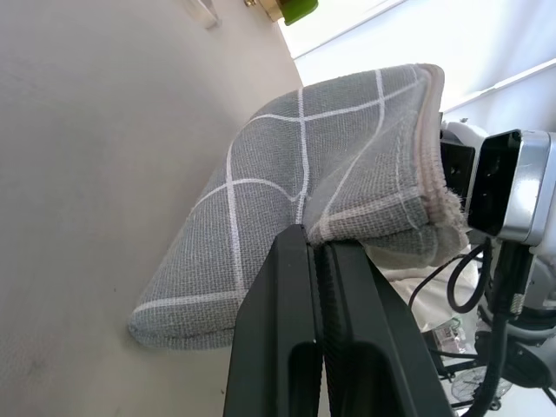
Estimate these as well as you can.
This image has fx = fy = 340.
- viewer distance to the grey plaid pouch seen at x=287, y=217 (cm): 11.3
- viewer distance to the surface at x=105, y=340 (cm): 8.8
- viewer distance to the surface at x=136, y=386 (cm): 9.0
